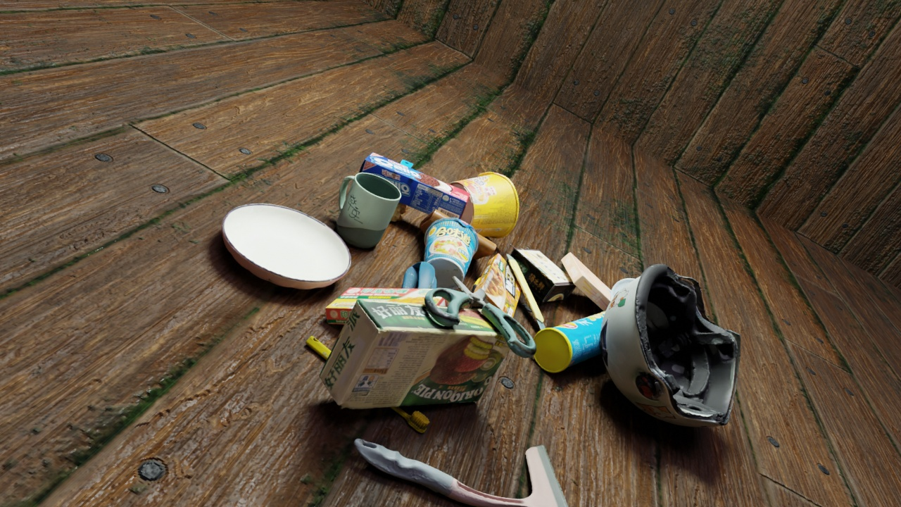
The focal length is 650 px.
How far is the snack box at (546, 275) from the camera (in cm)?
124.1
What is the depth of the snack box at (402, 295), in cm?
88.8
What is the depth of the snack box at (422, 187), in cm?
120.8
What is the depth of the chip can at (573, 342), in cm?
109.2
